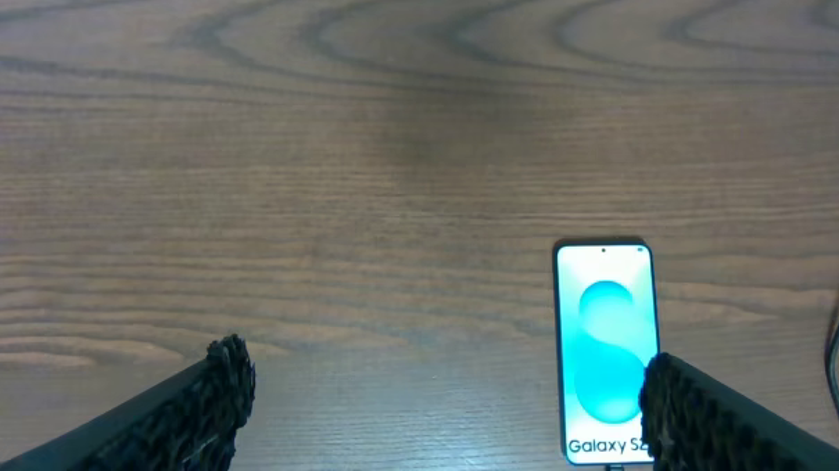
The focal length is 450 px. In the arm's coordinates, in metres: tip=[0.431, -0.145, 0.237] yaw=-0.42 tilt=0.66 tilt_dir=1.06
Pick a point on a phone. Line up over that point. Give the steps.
Phone: pixel (605, 292)
Going straight down, the gripper lands at: (421, 334)
Error right in the image: about 0.135 m
Error up in the image: about 0.031 m
Image right, in the arm's axes = (cos(yaw), sin(yaw)) = (cos(-0.42), sin(-0.42)) = (0.913, -0.408)
Image up, in the arm's axes = (-sin(yaw), cos(yaw)) = (0.408, 0.913)
Move = error right * image right + error up * image up = 0.135 * (0.913, -0.408) + 0.031 * (0.408, 0.913) = (0.136, -0.027) m
Target = tip + move = (0.431, -0.145) + (0.136, -0.027) = (0.567, -0.172) m
Length of the move = sqrt(0.136^2 + (-0.027)^2) = 0.139 m
Lined up before moving (within 0.02 m)? 0.139 >= 0.02, so no
